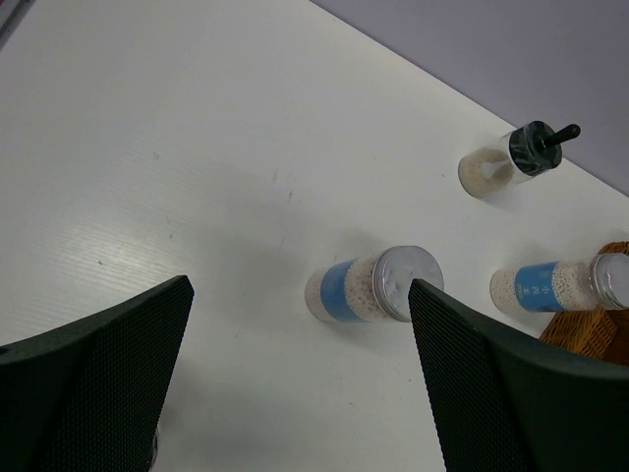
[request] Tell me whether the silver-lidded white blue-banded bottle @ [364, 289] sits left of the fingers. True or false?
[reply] False.
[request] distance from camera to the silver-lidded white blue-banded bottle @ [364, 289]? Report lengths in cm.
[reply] Roughly 29.6 centimetres.
